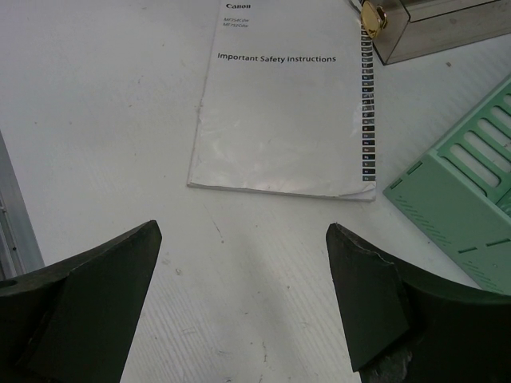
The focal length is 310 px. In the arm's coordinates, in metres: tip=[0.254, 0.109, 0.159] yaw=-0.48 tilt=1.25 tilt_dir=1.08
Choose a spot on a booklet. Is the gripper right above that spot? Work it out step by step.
Booklet: pixel (286, 127)
Where the gripper would land: (245, 271)
Error right in the picture ≈ 0.040 m
Error up in the picture ≈ 0.145 m
Picture right, in the arm's axes = (cos(yaw), sin(yaw)) = (cos(-0.48), sin(-0.48)) = (0.887, -0.462)
Picture up, in the arm's axes = (-sin(yaw), cos(yaw)) = (0.462, 0.887)
Move = error right * picture right + error up * picture up = 0.040 * (0.887, -0.462) + 0.145 * (0.462, 0.887) = (0.102, 0.110) m
Target = tip + move = (0.254, 0.109) + (0.102, 0.110) = (0.356, 0.219) m
Length of the move = sqrt(0.102^2 + 0.110^2) = 0.150 m
Lined up (within 0.02 m)? 0.150 >= 0.02, so no
